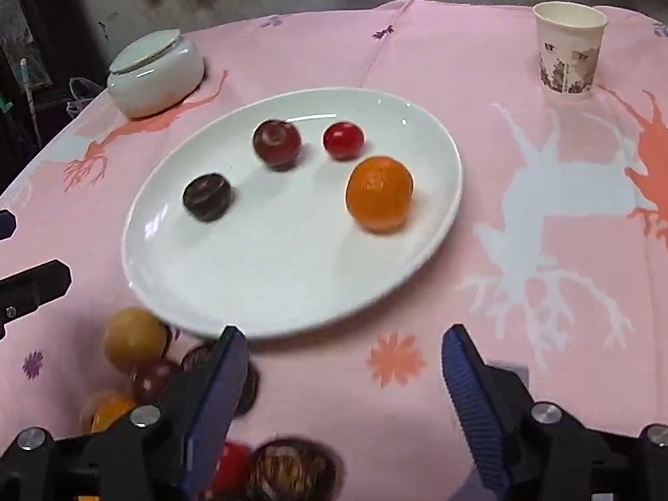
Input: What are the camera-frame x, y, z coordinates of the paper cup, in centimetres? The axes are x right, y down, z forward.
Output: (18.9, -17.0, 28.2)
